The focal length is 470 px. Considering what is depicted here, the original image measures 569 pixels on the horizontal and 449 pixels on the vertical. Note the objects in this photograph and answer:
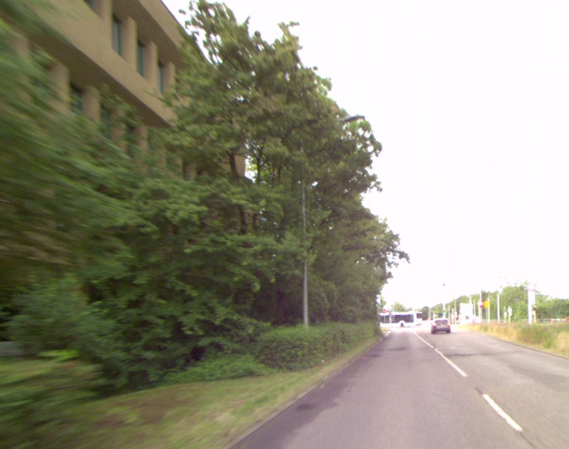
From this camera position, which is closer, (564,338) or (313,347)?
(313,347)

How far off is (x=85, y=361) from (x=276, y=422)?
6.36 meters

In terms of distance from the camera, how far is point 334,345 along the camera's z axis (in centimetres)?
1824

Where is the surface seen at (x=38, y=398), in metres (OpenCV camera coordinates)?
(-2.05, 1.54, 4.54)

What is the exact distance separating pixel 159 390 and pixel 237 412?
5.81 meters

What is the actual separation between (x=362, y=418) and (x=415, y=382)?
4359mm

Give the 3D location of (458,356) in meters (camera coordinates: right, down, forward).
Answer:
(7.09, 5.31, 17.76)

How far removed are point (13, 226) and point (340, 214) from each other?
42.0ft

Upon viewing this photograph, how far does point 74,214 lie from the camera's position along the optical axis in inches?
261

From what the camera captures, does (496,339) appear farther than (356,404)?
Yes

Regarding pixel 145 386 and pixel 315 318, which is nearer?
pixel 145 386

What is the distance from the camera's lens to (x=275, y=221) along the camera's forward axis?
1413 centimetres

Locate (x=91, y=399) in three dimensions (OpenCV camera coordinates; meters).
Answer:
(-1.89, 1.81, 5.18)

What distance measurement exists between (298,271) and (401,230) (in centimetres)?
2737

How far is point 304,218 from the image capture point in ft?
52.3

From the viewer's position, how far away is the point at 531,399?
7767mm

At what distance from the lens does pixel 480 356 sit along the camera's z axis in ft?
55.8

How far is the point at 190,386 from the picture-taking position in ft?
42.2

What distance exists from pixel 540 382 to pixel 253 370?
7.76 metres

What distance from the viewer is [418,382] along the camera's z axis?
11087mm

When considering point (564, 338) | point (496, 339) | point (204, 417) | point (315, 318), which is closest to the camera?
point (204, 417)

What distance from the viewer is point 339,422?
7.33m

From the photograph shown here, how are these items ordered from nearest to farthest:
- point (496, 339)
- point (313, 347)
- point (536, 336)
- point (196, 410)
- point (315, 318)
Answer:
point (196, 410) < point (313, 347) < point (536, 336) < point (315, 318) < point (496, 339)
